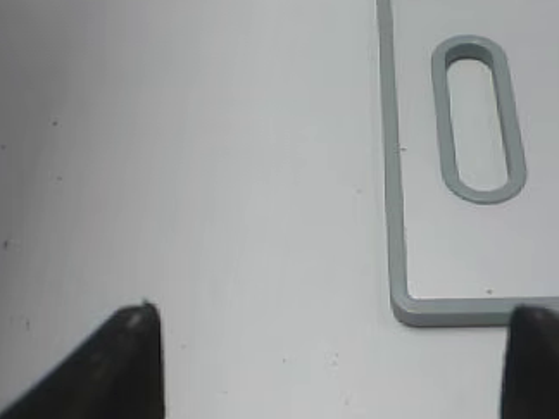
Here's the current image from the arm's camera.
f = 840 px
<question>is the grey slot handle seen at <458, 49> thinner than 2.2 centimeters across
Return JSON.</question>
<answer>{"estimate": false}</answer>
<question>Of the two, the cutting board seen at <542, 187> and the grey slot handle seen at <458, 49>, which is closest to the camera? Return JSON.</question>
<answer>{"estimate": "cutting board"}</answer>
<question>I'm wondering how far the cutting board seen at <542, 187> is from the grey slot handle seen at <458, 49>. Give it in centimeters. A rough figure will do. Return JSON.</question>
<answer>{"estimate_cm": 10}</answer>
